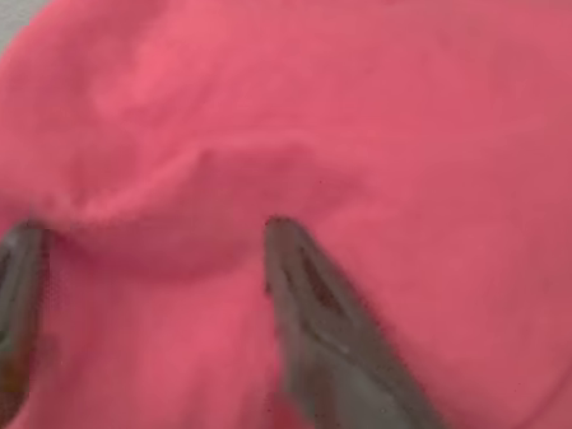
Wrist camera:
Input: Estimate the real-world distance between the spot at column 207, row 418 and the spot at column 56, row 271.
Output: About 34 millimeters
Input: Estimate the real-world distance between the spot at column 255, row 91 and the spot at column 294, row 163.
Output: About 21 millimeters
Input: Estimate the real-world distance between the spot at column 466, row 308 and the spot at column 413, row 189.
Output: About 20 millimeters
